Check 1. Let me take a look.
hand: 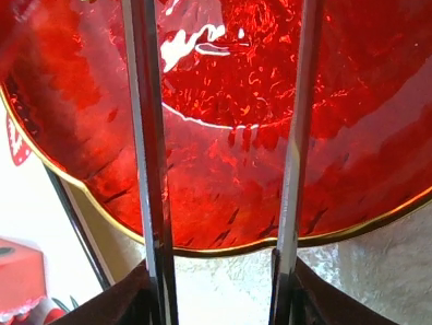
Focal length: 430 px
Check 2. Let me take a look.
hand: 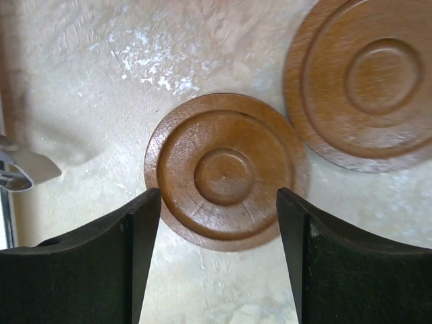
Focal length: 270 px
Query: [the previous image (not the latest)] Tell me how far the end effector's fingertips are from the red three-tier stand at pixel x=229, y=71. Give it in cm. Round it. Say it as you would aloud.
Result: seven centimetres
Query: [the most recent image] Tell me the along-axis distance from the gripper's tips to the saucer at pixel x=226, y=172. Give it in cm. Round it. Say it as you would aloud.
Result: three centimetres
